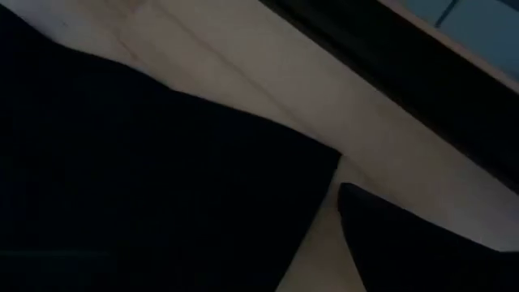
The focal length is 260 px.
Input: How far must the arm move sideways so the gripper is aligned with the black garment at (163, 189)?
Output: 5.2 centimetres left
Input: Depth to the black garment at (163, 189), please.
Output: 11.3 centimetres
